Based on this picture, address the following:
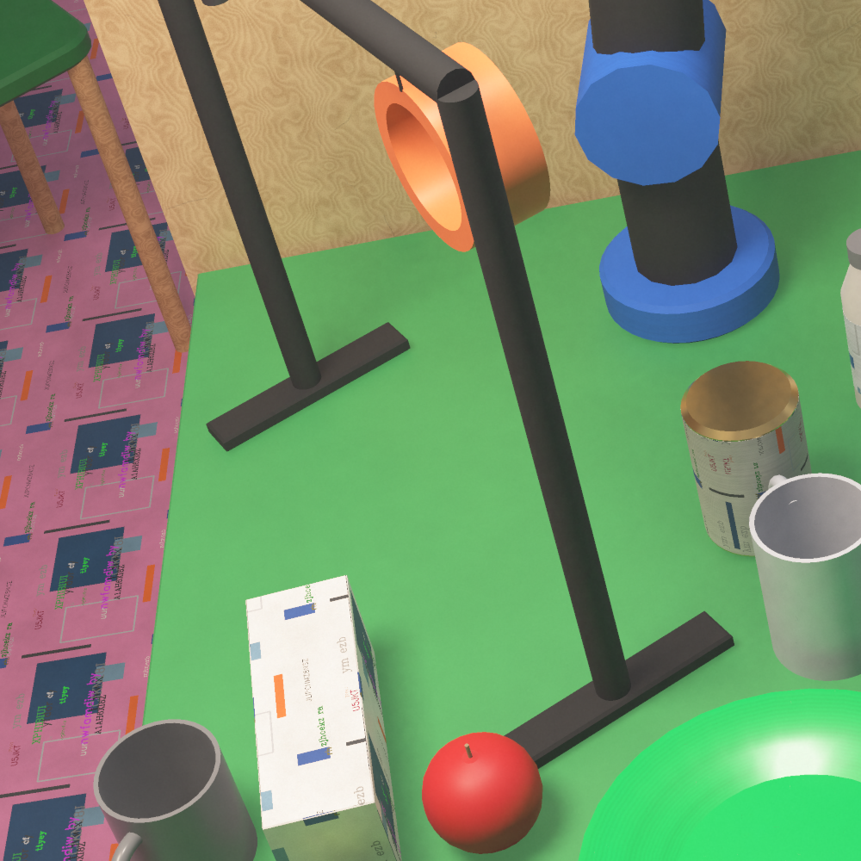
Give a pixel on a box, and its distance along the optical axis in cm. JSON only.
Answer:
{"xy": [319, 727], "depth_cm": 137.6}

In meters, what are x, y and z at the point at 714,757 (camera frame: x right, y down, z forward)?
(0.167, 0.192, 1.373)

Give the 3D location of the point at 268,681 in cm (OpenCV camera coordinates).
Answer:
(-9.8, 15.2, 141.5)

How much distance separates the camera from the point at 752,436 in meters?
1.431

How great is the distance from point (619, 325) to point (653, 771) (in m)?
0.438

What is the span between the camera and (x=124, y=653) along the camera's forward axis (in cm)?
254.0

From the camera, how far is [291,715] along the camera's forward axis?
4.559ft

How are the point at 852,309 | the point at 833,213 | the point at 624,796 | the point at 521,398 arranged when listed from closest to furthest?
the point at 521,398, the point at 624,796, the point at 852,309, the point at 833,213

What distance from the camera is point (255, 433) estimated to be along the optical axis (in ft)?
5.601

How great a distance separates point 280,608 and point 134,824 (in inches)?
7.05

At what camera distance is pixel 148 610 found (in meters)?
2.582

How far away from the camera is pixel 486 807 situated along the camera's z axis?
4.366 ft

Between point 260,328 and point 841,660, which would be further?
point 260,328

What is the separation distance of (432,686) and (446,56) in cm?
47.8

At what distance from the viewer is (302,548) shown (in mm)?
1608

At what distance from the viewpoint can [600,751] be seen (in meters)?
1.412

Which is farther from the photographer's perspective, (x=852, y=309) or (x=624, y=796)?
(x=852, y=309)

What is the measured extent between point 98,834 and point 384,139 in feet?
4.086
